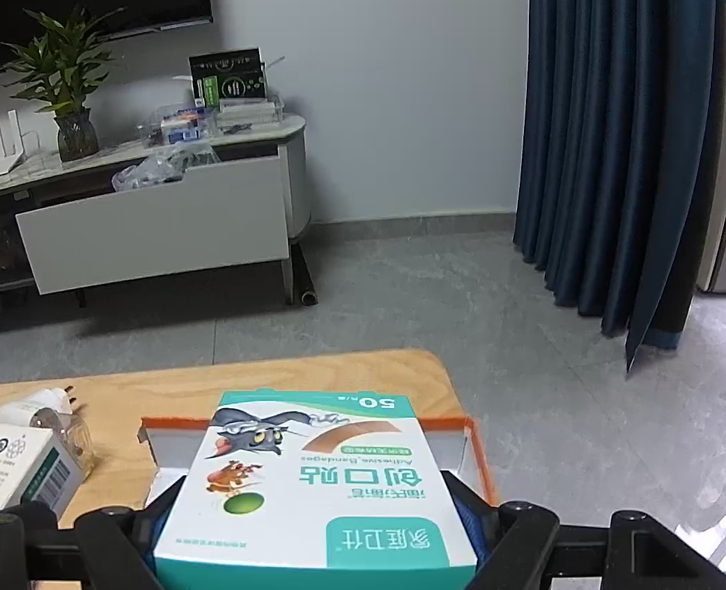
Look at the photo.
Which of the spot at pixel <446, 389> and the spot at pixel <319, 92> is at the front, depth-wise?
the spot at pixel <446, 389>
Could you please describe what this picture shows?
A black gripper holds a white and teal box of adhesive bandages over a wooden table, with a white cabinet, a potted plant and a dark blue curtain in the room beyond.
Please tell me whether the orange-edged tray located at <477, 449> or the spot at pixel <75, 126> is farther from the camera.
the spot at pixel <75, 126>
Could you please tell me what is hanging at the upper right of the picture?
It is a dark blue curtain.
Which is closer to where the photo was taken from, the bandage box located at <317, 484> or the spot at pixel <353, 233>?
the bandage box located at <317, 484>
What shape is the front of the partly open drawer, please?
Rectangular.
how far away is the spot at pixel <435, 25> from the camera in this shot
approximately 1.39 metres
